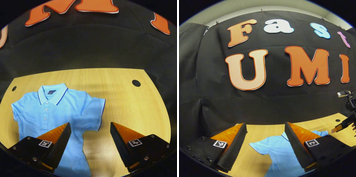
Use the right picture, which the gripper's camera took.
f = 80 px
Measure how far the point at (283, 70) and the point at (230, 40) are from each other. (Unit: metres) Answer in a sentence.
It comes to 0.514 m.
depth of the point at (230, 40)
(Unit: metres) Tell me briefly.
0.479 m from the camera.
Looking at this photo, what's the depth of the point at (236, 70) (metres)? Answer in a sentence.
The camera is 0.548 m from the point at (236, 70).
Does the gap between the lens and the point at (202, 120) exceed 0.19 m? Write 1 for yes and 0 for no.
1
